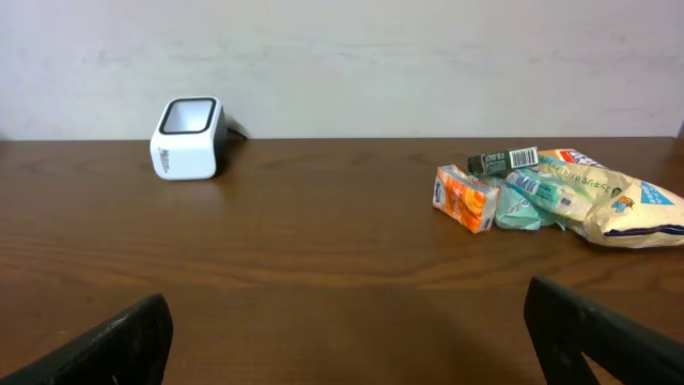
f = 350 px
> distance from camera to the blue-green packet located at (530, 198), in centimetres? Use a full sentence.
The distance from the camera to the blue-green packet located at (530, 198) is 36.4 centimetres.
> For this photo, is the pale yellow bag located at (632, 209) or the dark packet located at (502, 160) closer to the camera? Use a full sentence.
Comparing the pale yellow bag located at (632, 209) with the dark packet located at (502, 160), the nearer to the camera is the pale yellow bag.
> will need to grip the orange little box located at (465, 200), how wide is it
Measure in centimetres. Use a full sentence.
To fit around the orange little box located at (465, 200), the fingers should spread 5.2 centimetres.
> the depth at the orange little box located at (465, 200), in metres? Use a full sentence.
In this image, the depth of the orange little box located at (465, 200) is roughly 0.368 metres.
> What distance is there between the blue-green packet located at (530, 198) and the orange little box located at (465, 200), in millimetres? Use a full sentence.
In the real scene, the blue-green packet located at (530, 198) and the orange little box located at (465, 200) are separated by 68 millimetres, point to point.
